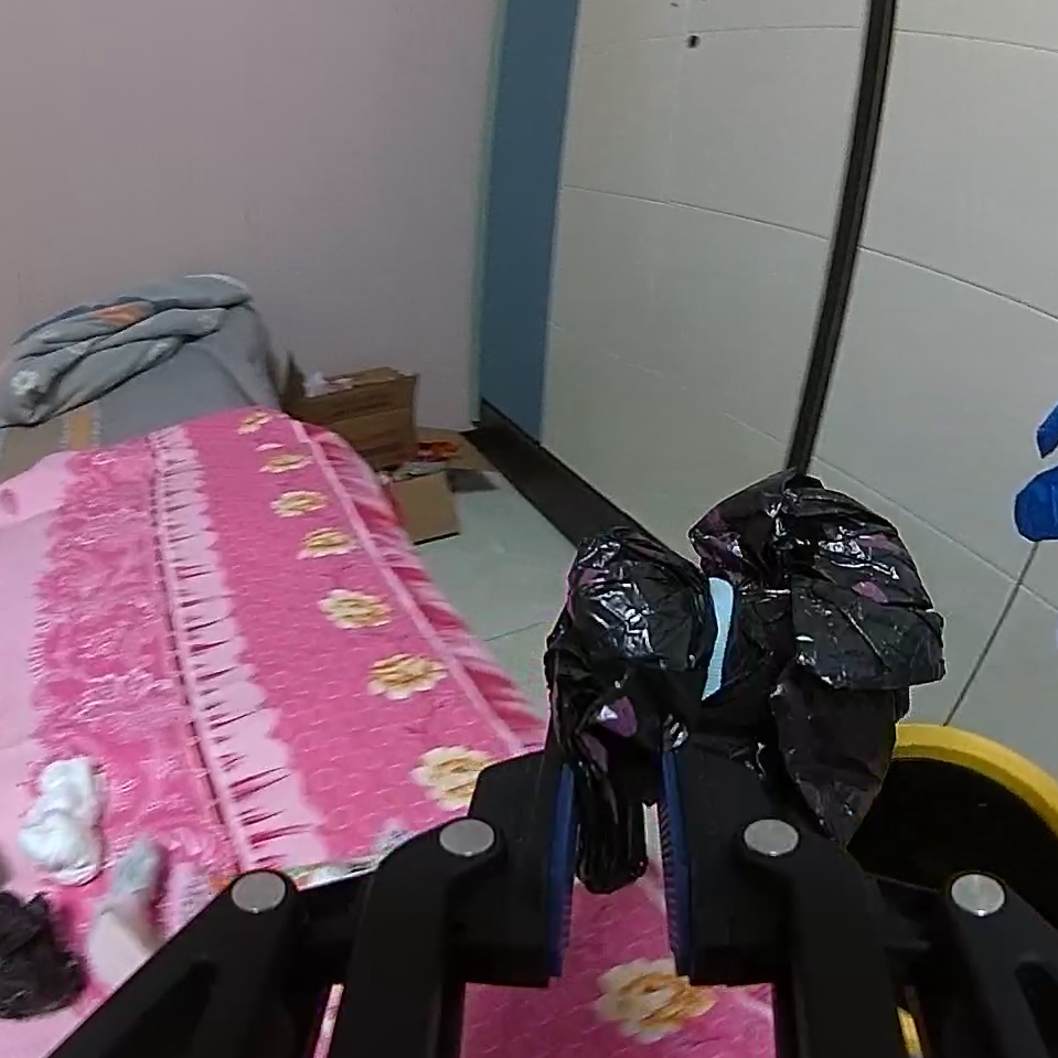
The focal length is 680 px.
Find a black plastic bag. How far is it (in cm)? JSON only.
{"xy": [626, 656], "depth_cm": 11.0}
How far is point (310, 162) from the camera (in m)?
1.312
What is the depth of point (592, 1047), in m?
0.232
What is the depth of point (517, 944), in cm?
6.2
